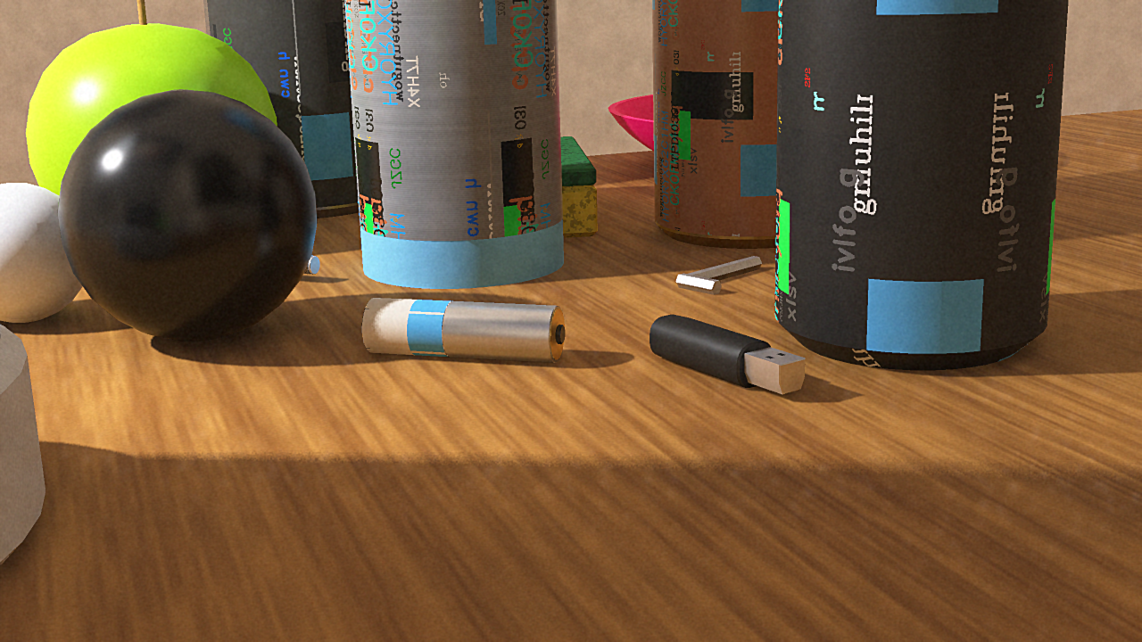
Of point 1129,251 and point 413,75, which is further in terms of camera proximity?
point 1129,251

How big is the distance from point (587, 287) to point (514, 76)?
0.067 meters

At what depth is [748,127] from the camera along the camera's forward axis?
1.498ft

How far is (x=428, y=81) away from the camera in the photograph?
1.351 feet

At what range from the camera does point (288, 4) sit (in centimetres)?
51.8

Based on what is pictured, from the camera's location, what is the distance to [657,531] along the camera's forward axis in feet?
0.818

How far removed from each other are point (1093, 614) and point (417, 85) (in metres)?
0.261

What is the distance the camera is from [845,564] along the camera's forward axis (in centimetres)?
23.4

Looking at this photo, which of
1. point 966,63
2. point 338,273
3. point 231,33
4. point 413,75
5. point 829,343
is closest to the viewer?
point 966,63

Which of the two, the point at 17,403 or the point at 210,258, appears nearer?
the point at 17,403

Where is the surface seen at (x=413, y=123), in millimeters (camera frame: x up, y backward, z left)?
(59, -416, 47)

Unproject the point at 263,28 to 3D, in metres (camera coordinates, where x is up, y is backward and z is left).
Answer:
(0.109, -0.521, 0.114)

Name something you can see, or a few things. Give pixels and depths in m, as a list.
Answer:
- hex key (715,274): 0.426 m
- battery (464,329): 0.348 m

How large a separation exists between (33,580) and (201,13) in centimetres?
359.7

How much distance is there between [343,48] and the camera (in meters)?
0.531

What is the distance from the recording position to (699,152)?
465 mm

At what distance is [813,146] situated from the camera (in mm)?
331

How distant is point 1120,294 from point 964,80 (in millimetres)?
121
